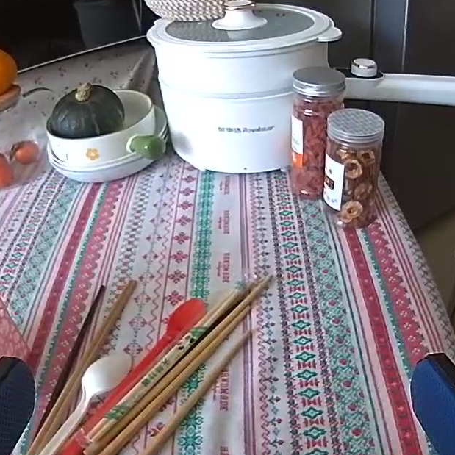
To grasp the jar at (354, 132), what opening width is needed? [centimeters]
~5.7 centimeters
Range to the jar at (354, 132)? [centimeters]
~41.0 centimeters
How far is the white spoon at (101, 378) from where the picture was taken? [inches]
~13.5 inches
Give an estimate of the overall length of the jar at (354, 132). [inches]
~5.0 inches
